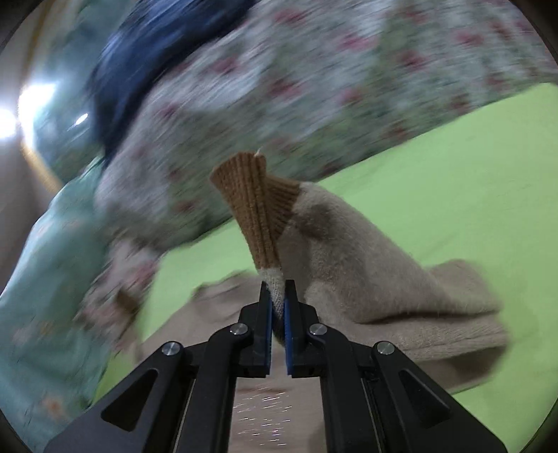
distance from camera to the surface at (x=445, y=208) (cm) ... 20.4
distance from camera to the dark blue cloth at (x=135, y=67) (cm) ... 28.5
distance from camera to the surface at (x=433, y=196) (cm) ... 22.4
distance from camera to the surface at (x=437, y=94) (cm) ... 23.4
